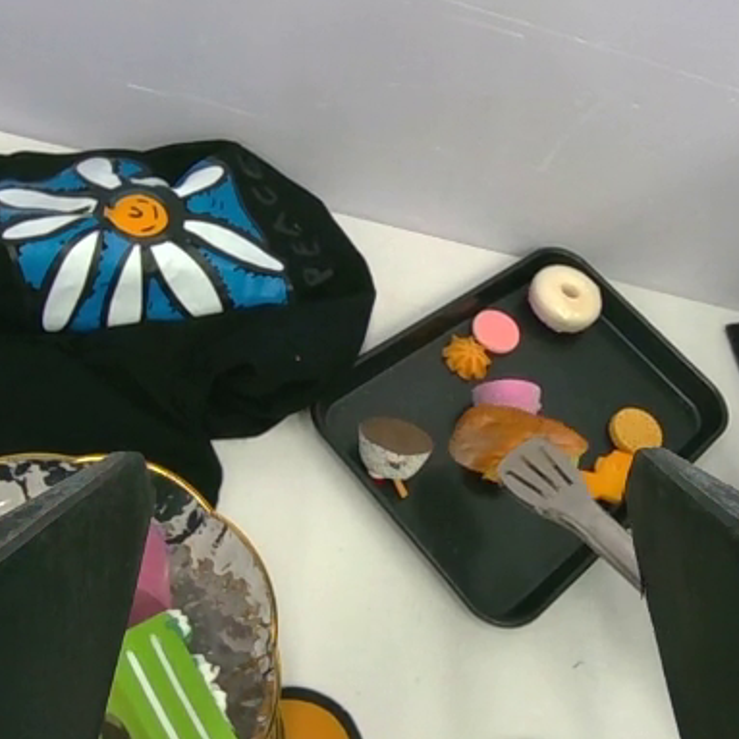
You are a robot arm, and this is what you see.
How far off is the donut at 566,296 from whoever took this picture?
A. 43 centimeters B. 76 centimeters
B. 76 centimeters
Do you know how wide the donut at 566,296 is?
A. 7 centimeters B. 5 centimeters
A. 7 centimeters
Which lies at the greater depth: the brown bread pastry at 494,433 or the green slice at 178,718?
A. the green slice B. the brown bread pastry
B. the brown bread pastry
